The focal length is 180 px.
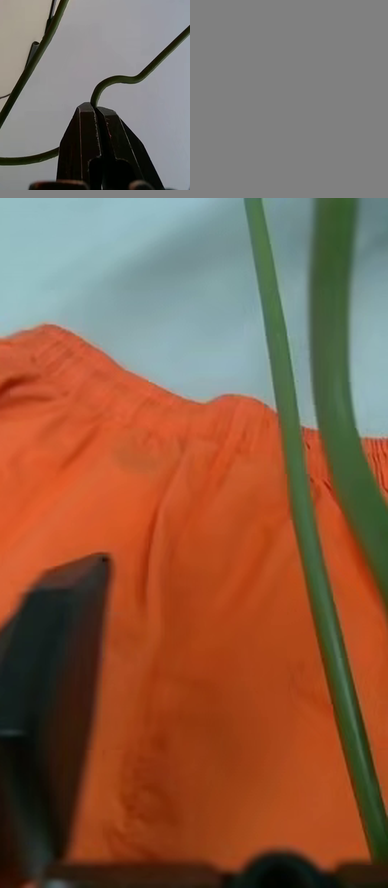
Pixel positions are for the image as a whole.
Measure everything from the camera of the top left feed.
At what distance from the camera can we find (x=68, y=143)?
0.066 m

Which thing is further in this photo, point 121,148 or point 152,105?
point 152,105

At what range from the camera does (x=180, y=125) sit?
0.581 m

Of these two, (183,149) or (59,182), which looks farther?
(183,149)

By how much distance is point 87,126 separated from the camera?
2.75 inches

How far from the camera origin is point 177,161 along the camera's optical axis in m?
0.567

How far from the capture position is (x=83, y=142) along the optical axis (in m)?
0.063

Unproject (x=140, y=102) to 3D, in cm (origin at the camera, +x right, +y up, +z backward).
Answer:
(13.8, -2.5, -56.8)

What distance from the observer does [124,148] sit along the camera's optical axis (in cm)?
6.4

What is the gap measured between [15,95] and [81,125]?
0.175 ft

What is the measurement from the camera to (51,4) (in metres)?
0.471

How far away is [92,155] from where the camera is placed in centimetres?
5.9

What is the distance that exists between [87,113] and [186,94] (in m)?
0.596

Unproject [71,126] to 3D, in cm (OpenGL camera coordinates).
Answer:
(-1.0, -1.3, -7.4)

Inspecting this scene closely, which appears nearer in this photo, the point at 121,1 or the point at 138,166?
the point at 138,166

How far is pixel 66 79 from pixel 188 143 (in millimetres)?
447

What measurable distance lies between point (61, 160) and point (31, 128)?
560 millimetres

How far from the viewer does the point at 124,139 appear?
0.068 meters

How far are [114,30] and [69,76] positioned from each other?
0.814ft

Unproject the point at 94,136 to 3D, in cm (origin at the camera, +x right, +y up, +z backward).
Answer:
(0.0, -1.5, -6.6)
